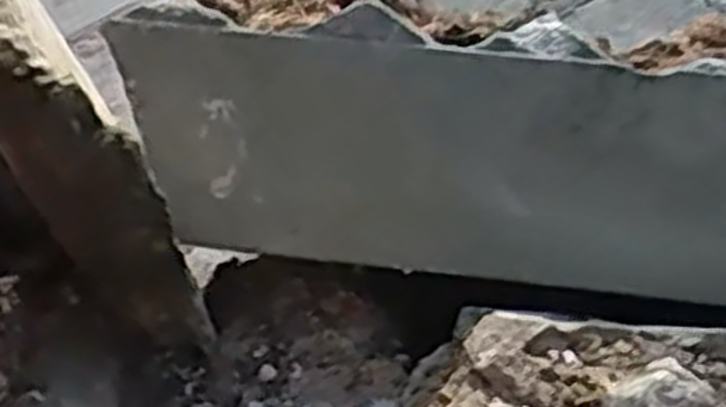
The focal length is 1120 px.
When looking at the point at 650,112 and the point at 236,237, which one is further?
the point at 236,237

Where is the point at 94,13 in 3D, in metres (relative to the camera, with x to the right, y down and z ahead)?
(-0.249, -0.177, 1.079)

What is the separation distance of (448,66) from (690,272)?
168 mm

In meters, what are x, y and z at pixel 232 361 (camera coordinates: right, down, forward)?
(-0.071, 0.086, 0.619)

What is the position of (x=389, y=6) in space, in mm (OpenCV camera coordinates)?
(15, -106, 606)

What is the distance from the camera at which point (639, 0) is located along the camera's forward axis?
1011 millimetres

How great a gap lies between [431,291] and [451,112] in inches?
3.81

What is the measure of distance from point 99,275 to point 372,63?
179 mm

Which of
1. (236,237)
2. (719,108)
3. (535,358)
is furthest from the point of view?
(236,237)

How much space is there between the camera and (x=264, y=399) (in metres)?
0.584

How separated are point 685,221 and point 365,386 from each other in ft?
0.625

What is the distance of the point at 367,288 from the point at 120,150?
17.6 centimetres

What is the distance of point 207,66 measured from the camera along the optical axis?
0.614 m

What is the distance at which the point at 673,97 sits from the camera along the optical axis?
1.840 feet

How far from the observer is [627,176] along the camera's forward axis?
0.585 m

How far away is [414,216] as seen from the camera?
605 millimetres

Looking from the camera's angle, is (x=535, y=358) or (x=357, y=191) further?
(x=357, y=191)

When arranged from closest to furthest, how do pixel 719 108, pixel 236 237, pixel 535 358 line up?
pixel 535 358 < pixel 719 108 < pixel 236 237

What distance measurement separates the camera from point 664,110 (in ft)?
1.846

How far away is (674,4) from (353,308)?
583mm

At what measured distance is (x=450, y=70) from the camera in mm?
594

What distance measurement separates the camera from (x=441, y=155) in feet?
1.969

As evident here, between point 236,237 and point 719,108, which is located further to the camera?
point 236,237
